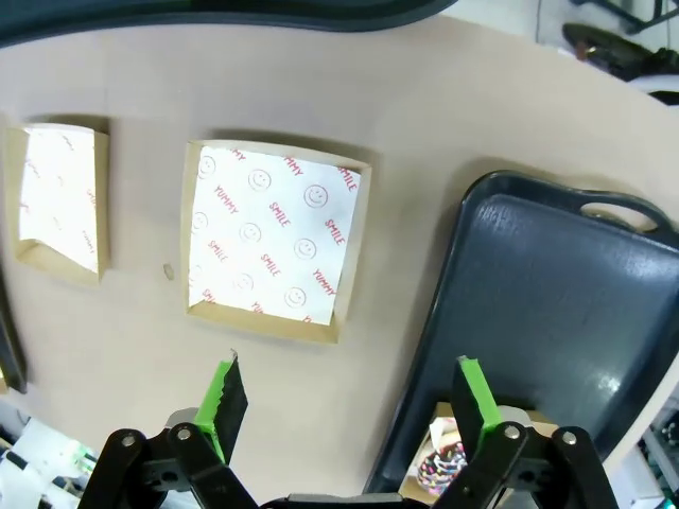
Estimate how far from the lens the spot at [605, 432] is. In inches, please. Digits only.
13.8
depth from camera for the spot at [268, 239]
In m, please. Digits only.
0.299
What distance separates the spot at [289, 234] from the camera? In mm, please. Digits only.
296
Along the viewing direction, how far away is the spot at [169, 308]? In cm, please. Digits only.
33.4
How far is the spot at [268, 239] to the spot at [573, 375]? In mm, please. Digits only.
318
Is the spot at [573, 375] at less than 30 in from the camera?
yep
